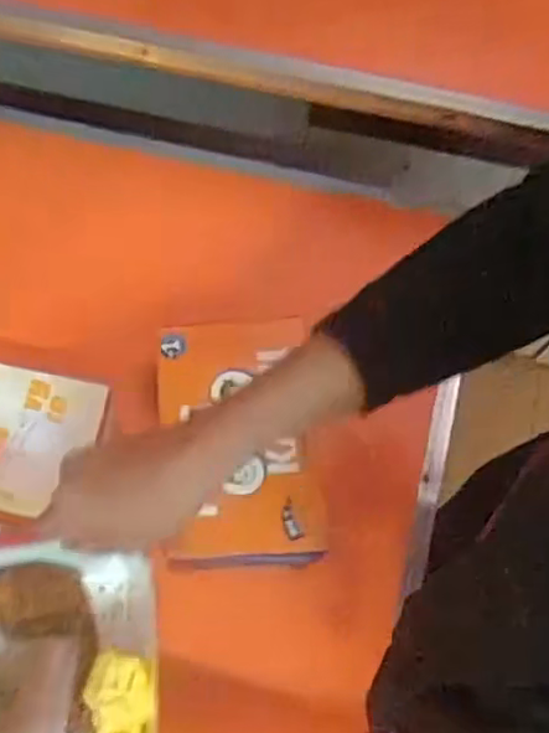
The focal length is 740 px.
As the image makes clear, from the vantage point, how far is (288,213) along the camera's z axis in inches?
26.54

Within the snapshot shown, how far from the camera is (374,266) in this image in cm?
69.1

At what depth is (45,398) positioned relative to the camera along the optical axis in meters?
0.529

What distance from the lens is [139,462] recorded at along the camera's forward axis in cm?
37.1

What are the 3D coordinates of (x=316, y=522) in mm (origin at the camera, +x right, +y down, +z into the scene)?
(25, 111, 499)

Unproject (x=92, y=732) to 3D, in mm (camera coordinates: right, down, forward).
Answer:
(-102, 205, 376)

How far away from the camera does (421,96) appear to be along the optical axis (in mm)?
604

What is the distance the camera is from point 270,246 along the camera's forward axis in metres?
0.684

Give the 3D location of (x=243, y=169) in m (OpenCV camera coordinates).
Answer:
(-0.034, -0.164, 0.675)

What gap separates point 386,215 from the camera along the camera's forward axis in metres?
0.683

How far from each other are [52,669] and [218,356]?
26.2 cm

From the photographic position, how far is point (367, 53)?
138.6 cm

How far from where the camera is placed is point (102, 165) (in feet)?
2.172
